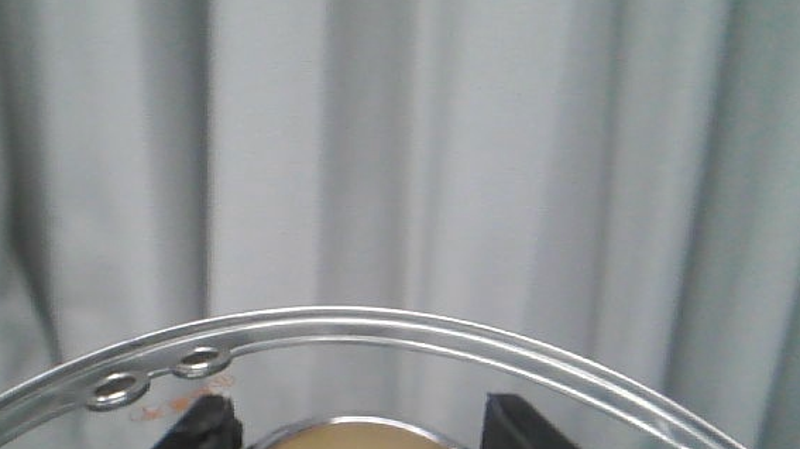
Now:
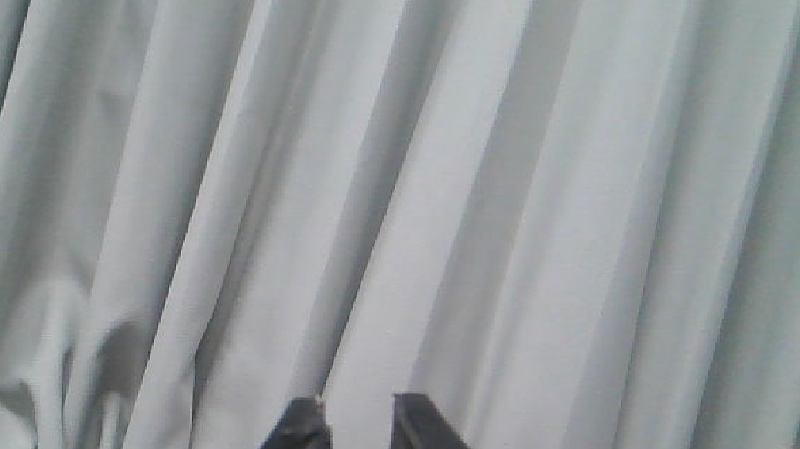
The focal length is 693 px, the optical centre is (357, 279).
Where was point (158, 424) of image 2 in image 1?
out of view
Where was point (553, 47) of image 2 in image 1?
out of view
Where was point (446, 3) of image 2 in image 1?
out of view
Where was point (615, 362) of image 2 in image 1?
[599, 122]
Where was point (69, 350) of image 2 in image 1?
out of view
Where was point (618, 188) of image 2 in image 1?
out of view
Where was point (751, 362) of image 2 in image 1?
[776, 75]
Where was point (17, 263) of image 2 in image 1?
out of view
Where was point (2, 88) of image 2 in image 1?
out of view
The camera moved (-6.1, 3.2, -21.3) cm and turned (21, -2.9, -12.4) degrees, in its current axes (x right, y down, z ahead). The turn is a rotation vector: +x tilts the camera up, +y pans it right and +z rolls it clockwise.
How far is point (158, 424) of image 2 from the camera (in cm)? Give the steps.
Same point in image 1: out of view, so can't triangulate
Estimated depth ≈ 66.7 cm
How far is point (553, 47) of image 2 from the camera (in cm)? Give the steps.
Same point in image 1: out of view, so can't triangulate
Estimated depth ≈ 71.6 cm
